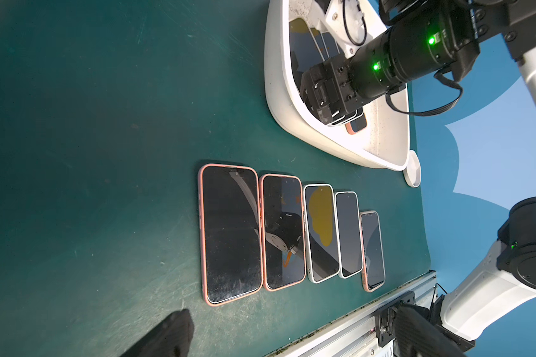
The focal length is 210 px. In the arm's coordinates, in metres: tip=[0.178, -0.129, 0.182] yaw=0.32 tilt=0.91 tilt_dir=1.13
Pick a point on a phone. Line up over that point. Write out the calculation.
Phone: at (228, 184)
Where the gripper would land: (185, 262)
Error right in the picture ≈ 0.039 m
Error up in the picture ≈ 0.080 m
Picture right, in the arm's axes = (cos(yaw), sin(yaw)) = (cos(0.32), sin(0.32)) = (0.949, 0.315)
Picture up, in the arm's axes = (-sin(yaw), cos(yaw)) = (-0.315, 0.949)
Move = error right * picture right + error up * picture up = 0.039 * (0.949, 0.315) + 0.080 * (-0.315, 0.949) = (0.012, 0.088) m
New position = tip + move = (0.178, -0.129) + (0.012, 0.088) = (0.190, -0.041) m
Length of the move = sqrt(0.012^2 + 0.088^2) = 0.089 m
Lined up before moving (within 0.02 m)? 0.089 >= 0.02, so no
